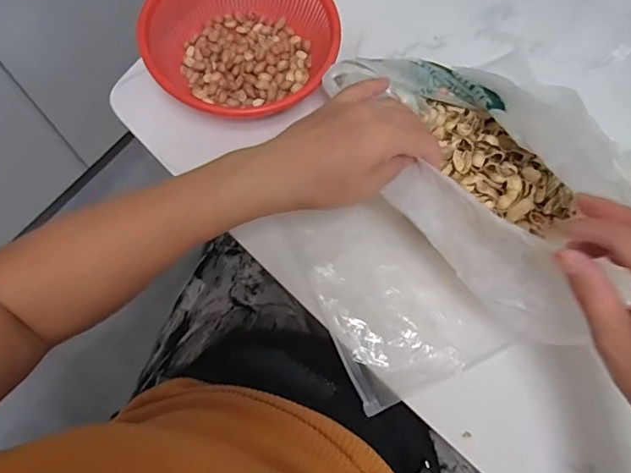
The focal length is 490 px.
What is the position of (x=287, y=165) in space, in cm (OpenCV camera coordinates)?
(-1.8, -4.5, 30.4)

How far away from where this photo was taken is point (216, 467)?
0.276 m

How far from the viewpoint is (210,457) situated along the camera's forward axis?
28.1 centimetres

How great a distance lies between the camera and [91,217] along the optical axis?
1.014 feet

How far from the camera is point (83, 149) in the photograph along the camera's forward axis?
3.415 feet

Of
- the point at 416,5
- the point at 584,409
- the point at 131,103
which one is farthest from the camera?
the point at 416,5

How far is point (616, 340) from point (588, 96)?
352mm

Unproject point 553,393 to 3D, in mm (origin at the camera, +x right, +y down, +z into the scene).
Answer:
(189, 123, 410)

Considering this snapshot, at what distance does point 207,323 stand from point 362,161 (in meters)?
0.339

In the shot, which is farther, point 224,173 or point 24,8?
point 24,8

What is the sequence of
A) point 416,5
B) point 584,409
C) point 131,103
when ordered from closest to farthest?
point 584,409 < point 131,103 < point 416,5

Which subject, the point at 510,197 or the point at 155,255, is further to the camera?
the point at 510,197

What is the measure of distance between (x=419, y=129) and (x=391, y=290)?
150 millimetres

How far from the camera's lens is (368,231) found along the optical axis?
434 millimetres

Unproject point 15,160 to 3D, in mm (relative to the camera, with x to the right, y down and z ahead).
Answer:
(-608, -155, 953)

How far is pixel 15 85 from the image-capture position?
82.8cm

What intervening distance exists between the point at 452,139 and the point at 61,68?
75.4 cm

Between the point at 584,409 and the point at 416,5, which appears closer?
the point at 584,409

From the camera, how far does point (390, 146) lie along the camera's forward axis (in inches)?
12.07

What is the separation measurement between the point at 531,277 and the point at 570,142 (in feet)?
0.385

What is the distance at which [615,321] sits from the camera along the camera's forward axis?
0.282 meters

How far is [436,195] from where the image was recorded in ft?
1.137

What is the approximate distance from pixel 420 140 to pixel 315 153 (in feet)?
0.242
